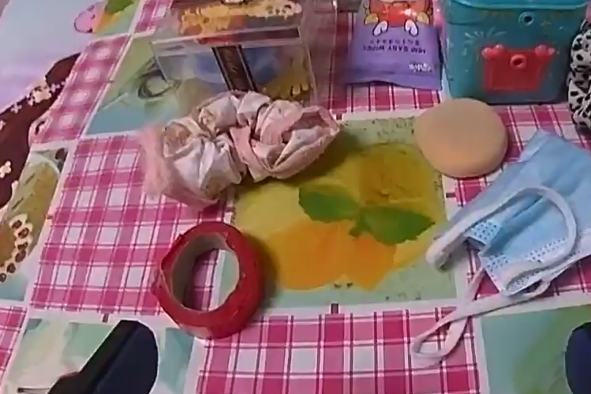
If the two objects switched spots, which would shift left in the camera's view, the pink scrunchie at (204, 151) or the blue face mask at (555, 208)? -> the blue face mask
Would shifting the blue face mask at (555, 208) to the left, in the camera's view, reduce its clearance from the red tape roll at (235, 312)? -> yes
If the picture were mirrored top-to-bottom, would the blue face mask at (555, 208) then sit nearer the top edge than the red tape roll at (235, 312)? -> no
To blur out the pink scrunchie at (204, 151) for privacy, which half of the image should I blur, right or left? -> left
